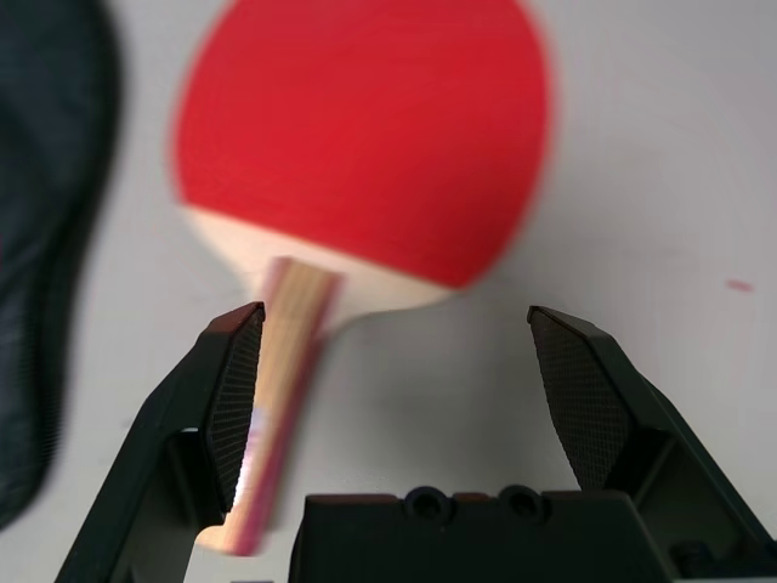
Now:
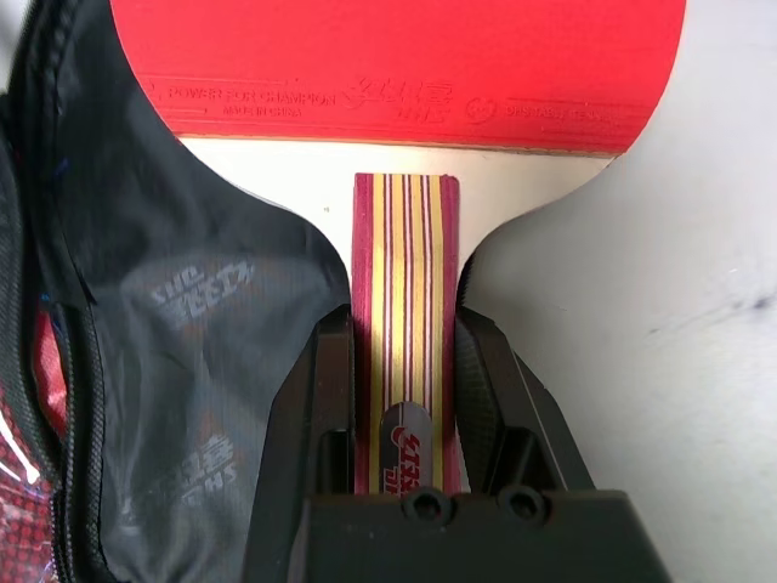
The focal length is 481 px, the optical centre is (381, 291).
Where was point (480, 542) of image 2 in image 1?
on the gripper
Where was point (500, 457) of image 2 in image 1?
on the gripper
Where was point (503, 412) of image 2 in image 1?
on the gripper
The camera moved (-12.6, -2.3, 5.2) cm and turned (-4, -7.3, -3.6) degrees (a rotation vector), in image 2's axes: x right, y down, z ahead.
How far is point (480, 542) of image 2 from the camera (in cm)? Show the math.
In image 1: it moves with the camera, so can't triangulate
Depth by eye ≈ 6.1 cm
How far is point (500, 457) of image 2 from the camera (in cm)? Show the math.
In image 1: it moves with the camera, so can't triangulate
Depth by eye ≈ 9.5 cm
